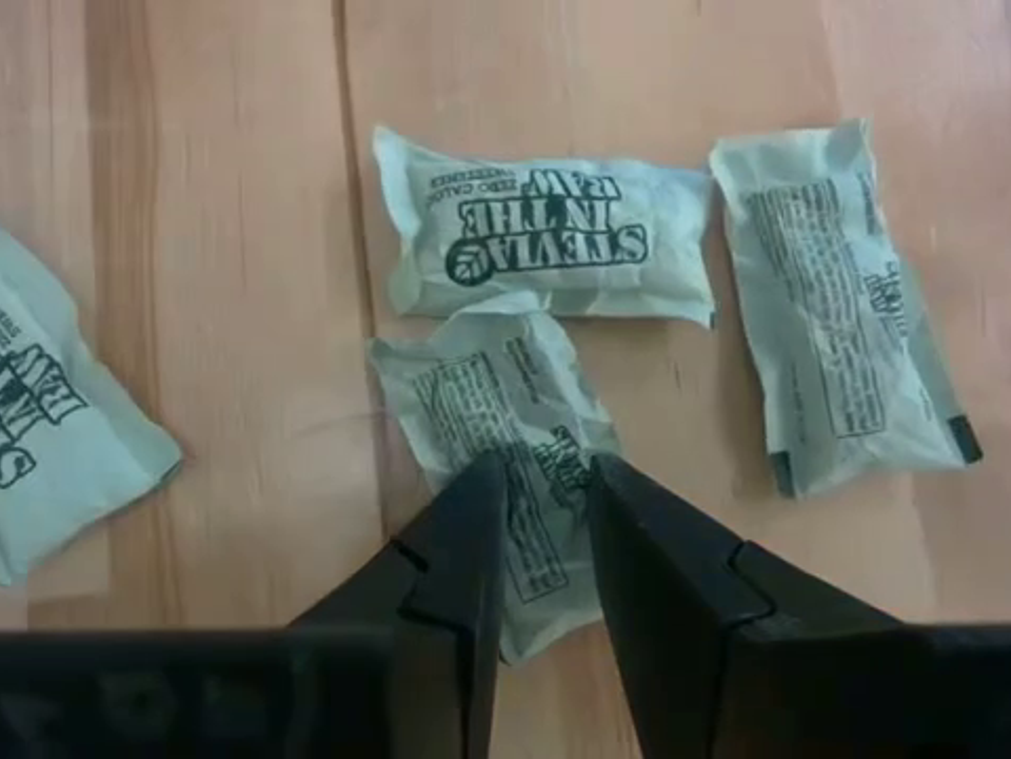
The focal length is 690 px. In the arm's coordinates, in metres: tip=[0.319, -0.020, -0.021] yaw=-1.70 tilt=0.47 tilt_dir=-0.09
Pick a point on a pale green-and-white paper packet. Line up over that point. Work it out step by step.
Pale green-and-white paper packet: at (487, 391)
Spot straight below the gripper: (561, 493)
Gap right in the picture ≈ -0.011 m
Gap up in the picture ≈ 0.016 m
Picture right, in the arm's axes = (cos(yaw), sin(yaw)) = (cos(-1.70), sin(-1.70)) = (-0.129, -0.992)
Picture up, in the arm's axes = (-sin(yaw), cos(yaw)) = (0.992, -0.129)
Move = gap right * picture right + gap up * picture up = -0.011 * (-0.129, -0.992) + 0.016 * (0.992, -0.129) = (0.017, 0.009) m
Target = tip + move = (0.319, -0.020) + (0.017, 0.009) = (0.336, -0.011) m
Distance to move = sqrt(0.017^2 + 0.009^2) = 0.019 m
Lined up before moving (within 0.02 m)? 0.019 < 0.02, so yes
